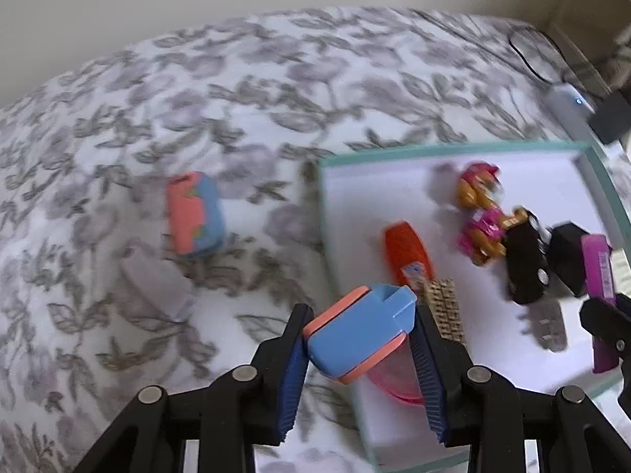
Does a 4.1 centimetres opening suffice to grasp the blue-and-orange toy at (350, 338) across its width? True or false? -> true
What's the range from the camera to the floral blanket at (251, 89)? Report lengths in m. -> Around 0.309 metres.
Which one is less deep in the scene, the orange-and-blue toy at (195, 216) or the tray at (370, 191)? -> The orange-and-blue toy is nearer the lens.
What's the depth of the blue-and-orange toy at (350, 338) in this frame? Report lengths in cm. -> Looks like 9.4 centimetres.
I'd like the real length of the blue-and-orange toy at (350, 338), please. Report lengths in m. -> It comes to about 0.038 metres.
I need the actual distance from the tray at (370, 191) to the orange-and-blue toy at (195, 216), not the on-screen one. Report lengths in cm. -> They're about 14.2 centimetres apart.
